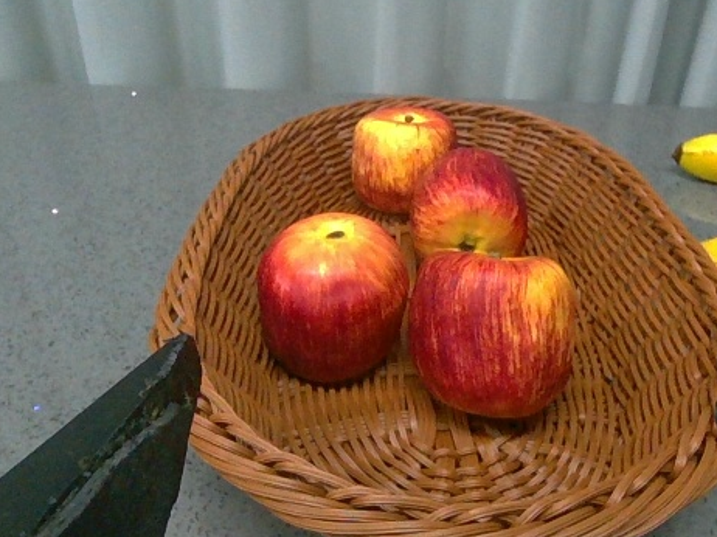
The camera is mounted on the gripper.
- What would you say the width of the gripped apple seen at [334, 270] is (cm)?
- 6.3cm
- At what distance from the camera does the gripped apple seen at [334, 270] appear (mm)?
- 256mm
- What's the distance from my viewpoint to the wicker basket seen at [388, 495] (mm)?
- 164mm
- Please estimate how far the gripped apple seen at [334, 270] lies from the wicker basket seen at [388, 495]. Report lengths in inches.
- 4.2in
